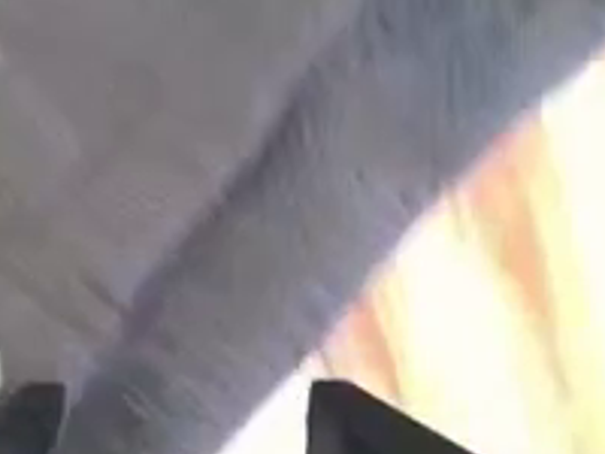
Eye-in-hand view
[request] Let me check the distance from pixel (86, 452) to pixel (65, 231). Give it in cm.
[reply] 3.3 cm.
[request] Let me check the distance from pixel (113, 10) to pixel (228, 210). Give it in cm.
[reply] 3.7 cm.
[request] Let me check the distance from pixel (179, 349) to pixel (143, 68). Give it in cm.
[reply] 4.5 cm.
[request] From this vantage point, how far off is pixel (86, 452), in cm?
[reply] 14.1 cm.
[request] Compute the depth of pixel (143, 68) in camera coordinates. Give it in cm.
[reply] 15.6 cm.
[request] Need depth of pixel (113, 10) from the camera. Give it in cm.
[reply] 15.6 cm.
